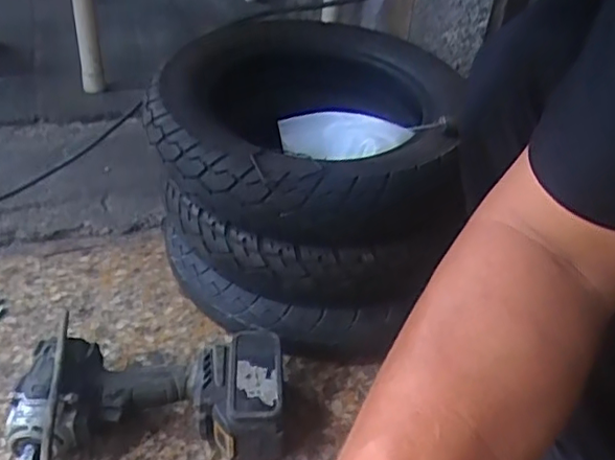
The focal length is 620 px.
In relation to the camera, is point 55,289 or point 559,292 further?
point 55,289

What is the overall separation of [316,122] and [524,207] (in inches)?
19.14

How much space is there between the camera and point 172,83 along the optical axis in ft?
2.259

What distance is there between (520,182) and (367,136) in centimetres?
38.9

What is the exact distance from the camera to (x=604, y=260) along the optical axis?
30.5 centimetres

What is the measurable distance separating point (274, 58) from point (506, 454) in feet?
1.851

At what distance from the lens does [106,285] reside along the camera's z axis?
2.503 feet

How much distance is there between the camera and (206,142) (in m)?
0.600

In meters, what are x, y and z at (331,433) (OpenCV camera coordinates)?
(0.024, 0.204, 0.622)

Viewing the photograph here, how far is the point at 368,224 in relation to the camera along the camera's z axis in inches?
23.27

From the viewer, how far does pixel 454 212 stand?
2.035 ft

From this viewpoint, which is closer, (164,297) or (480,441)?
(480,441)

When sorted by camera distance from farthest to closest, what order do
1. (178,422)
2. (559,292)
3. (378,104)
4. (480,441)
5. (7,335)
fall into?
(378,104) → (7,335) → (178,422) → (559,292) → (480,441)

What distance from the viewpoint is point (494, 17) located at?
0.853 m

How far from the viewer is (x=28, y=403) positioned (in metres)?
0.542

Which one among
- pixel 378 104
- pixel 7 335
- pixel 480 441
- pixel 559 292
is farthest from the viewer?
pixel 378 104

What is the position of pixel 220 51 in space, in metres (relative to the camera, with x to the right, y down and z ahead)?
(-0.101, -0.207, 0.722)

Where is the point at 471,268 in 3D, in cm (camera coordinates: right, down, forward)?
(8.1, 1.9, 30.8)

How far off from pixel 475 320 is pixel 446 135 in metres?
0.368

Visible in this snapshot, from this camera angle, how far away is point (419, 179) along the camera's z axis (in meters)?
0.595

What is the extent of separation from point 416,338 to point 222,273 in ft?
1.245

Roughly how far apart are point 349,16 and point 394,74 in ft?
1.134

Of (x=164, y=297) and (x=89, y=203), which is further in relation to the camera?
(x=89, y=203)
